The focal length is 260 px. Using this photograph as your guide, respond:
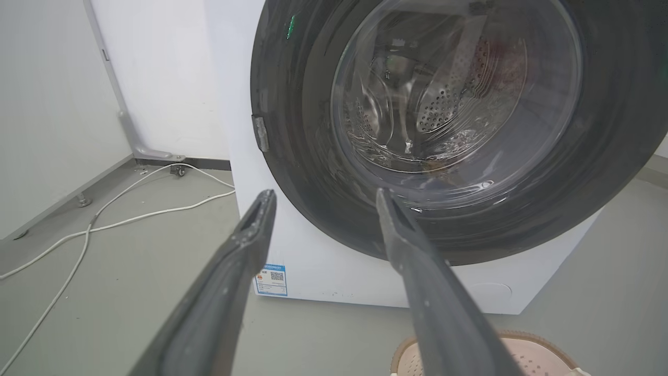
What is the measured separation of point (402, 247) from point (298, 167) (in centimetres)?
29.6

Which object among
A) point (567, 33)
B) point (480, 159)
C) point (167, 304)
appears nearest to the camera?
point (567, 33)

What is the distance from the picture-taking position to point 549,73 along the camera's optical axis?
30.5cm

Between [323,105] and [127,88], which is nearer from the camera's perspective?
[323,105]

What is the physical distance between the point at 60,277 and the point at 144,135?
593 millimetres

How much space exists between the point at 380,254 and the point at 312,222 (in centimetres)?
12.6

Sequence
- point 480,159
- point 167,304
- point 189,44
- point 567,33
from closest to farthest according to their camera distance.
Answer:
1. point 567,33
2. point 480,159
3. point 167,304
4. point 189,44

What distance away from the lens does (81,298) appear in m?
0.612

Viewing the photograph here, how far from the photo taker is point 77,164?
87.4 centimetres

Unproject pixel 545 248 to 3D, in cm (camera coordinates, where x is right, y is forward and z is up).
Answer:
(38.8, 45.6, -12.8)

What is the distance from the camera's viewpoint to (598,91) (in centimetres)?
27.9

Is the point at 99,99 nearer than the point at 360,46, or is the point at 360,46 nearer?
the point at 360,46

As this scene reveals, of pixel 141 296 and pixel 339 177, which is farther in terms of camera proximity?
pixel 141 296

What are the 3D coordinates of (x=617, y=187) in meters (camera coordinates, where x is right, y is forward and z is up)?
(0.369, 0.314, -0.011)

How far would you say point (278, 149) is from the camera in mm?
347

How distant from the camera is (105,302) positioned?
0.611 meters

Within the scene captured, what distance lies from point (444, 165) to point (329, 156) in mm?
200

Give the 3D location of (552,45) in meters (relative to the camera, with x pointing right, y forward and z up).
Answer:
(0.252, 0.283, 0.155)

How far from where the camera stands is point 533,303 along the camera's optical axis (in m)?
0.628

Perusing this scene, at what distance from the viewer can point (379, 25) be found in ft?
0.997

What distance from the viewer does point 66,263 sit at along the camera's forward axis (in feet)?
2.293

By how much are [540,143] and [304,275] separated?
479mm

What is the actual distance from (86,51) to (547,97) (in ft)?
4.122
